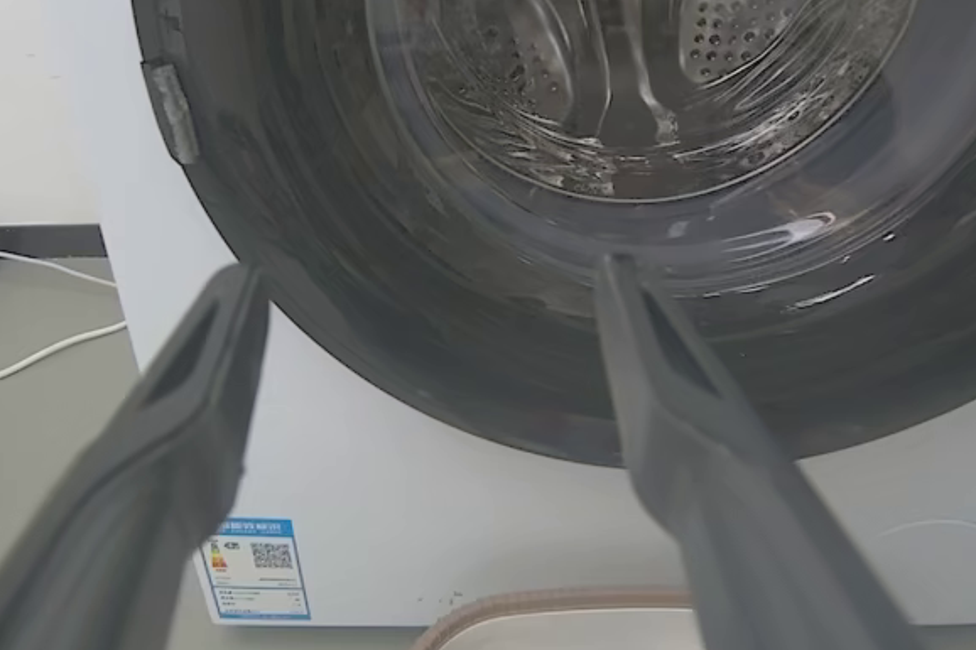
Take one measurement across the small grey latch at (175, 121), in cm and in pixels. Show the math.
Real size ≈ 4.6 cm
Edges: (155, 62), (190, 162)
Apparent size = √((190 - 155)² + (162 - 62)²) = 106 px
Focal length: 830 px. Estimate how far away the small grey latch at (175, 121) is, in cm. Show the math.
Distance = focal length · real size / apparent size = 830 · 4.6 / 106 = 36.0 cm
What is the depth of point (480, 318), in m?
0.426
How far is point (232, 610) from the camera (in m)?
0.592
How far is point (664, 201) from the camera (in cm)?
45.8
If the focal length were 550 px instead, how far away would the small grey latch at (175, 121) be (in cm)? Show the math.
Distance = focal length · real size / apparent size = 550 · 4.6 / 106 = 23.9 cm
